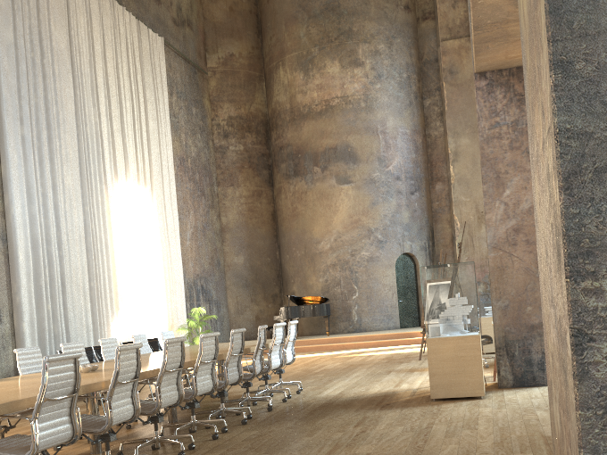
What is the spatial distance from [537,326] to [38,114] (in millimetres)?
9927

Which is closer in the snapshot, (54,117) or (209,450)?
(209,450)

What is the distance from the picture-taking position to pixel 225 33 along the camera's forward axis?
25.8 m

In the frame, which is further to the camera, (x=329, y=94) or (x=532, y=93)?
(x=329, y=94)

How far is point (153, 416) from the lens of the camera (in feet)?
21.8

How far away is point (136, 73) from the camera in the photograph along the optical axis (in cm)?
1949

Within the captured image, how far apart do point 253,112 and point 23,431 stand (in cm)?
1818

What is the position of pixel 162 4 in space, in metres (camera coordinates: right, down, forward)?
(-3.89, -6.05, 22.26)

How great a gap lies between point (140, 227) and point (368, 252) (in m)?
7.77

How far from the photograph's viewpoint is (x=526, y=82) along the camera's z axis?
323cm

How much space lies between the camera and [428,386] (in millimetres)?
10380

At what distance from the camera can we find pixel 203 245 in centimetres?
2320

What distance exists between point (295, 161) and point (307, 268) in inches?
131

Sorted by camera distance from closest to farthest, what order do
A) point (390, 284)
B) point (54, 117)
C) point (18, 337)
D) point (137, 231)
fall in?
point (18, 337) < point (54, 117) < point (137, 231) < point (390, 284)

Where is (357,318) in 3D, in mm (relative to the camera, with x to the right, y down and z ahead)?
(1621, 2723, 23506)

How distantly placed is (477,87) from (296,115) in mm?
15075

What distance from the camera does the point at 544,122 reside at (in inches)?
98.4

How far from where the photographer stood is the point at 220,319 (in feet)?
78.1

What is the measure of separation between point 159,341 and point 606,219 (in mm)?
15522

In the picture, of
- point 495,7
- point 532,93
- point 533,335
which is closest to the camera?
point 532,93

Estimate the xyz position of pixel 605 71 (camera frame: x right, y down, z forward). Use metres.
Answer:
(0.80, -0.41, 2.21)

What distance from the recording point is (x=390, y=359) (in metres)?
15.8

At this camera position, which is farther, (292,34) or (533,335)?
(292,34)
